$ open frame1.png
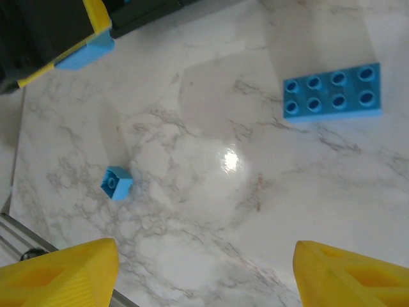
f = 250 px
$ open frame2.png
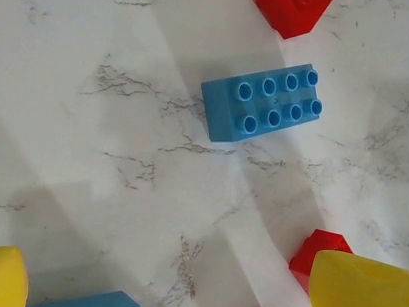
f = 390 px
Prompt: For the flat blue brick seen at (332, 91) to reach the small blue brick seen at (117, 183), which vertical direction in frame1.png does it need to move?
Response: Down.

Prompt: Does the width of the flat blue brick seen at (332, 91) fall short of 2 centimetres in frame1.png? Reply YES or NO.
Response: NO.

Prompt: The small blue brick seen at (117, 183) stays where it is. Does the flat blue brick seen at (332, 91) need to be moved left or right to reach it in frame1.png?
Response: Left.

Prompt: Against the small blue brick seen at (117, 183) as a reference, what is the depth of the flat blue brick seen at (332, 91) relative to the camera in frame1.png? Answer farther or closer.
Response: Closer.

